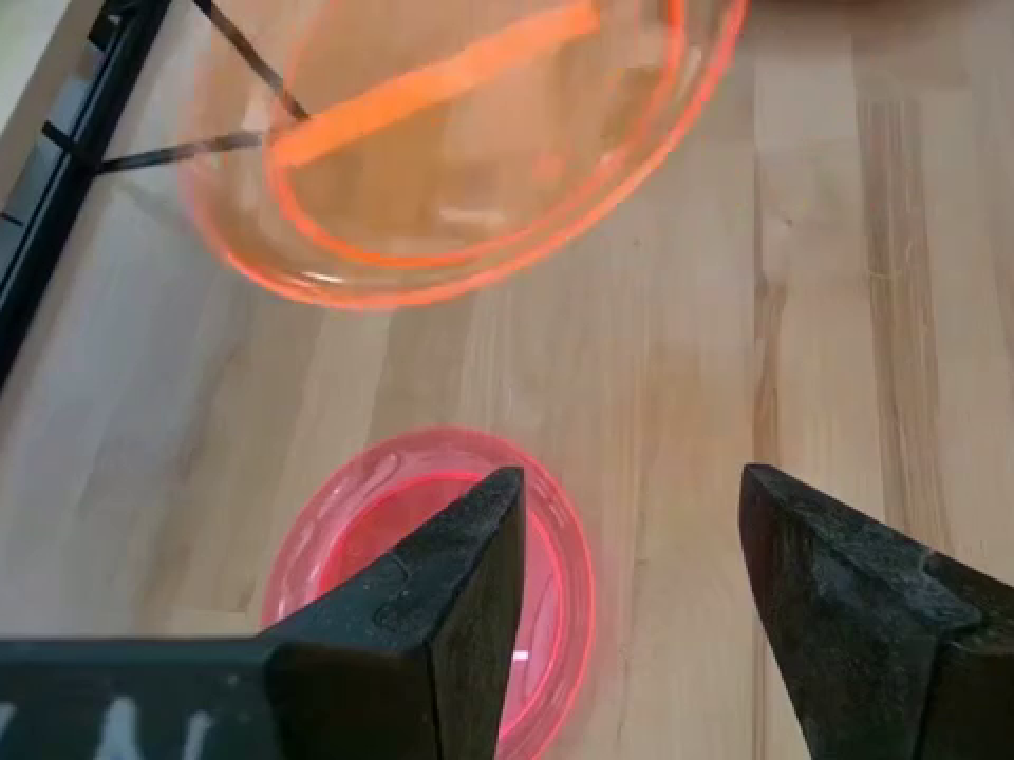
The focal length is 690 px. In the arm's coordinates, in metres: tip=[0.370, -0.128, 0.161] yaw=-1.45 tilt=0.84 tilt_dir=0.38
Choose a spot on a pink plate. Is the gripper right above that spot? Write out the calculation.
Pink plate: pixel (550, 590)
Where the gripper would land: (724, 626)
Error right in the image ~ -0.069 m
Error up in the image ~ 0.016 m
Image right, in the arm's axes = (cos(yaw), sin(yaw)) = (cos(-1.45), sin(-1.45)) = (0.121, -0.993)
Image up, in the arm's axes = (-sin(yaw), cos(yaw)) = (0.993, 0.121)
Move = error right * image right + error up * image up = -0.069 * (0.121, -0.993) + 0.016 * (0.993, 0.121) = (0.008, 0.070) m
Target = tip + move = (0.370, -0.128) + (0.008, 0.070) = (0.378, -0.058) m
Length of the move = sqrt(0.008**2 + 0.070**2) = 0.070 m
Lined up (within 0.02 m)? 0.070 >= 0.02, so no
